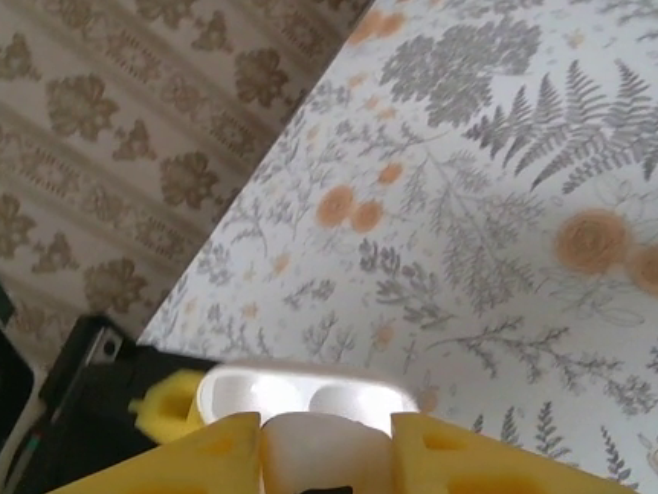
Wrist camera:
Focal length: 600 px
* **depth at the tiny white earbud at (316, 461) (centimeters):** 8
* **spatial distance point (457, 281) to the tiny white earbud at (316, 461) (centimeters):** 31
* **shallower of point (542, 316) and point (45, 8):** point (542, 316)
